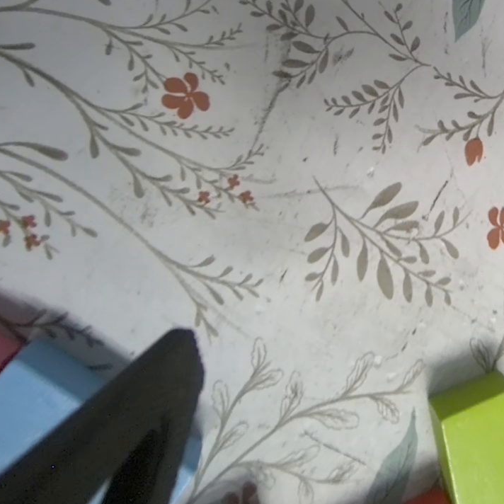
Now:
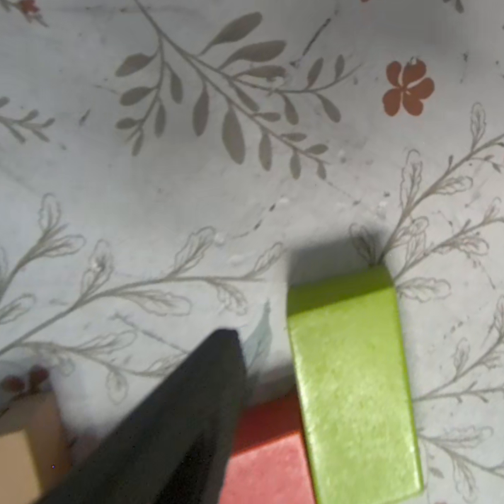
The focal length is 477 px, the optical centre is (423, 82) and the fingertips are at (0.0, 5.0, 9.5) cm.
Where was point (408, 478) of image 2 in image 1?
out of view
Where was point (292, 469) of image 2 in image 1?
out of view
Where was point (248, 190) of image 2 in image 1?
[396, 319]
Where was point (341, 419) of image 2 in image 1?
out of view
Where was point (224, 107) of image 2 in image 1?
[377, 256]
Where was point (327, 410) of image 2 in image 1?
[473, 497]
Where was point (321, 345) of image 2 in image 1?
[466, 442]
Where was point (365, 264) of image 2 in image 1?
[483, 371]
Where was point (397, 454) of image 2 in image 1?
out of view
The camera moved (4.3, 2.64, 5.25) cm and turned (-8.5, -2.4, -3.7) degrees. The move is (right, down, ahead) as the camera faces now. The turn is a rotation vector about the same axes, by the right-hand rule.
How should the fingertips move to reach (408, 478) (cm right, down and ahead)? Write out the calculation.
In image 1: out of view, so can't triangulate
Estimated depth ≈ 13.8 cm
Right of the camera ≈ -0.4 cm
Down from the camera ≈ 10.7 cm
From the fingertips = (right, down, depth) - fingertips = (-0.4, 10.7, 13.8) - (0.0, 5.0, 9.5) = (-0.4, 5.7, 4.3) cm
Would the fingertips close on that exact spot? no
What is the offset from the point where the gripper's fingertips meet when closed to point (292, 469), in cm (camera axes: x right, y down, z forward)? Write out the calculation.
In image 1: out of view, so can't triangulate
Estimated depth ≈ 12.9 cm
Right of the camera ≈ -3.5 cm
Down from the camera ≈ 9.8 cm
From the fingertips = (right, down, depth) - fingertips = (-3.5, 9.8, 12.9) - (0.0, 5.0, 9.5) = (-3.5, 4.8, 3.4) cm
Would the fingertips close on that exact spot? no
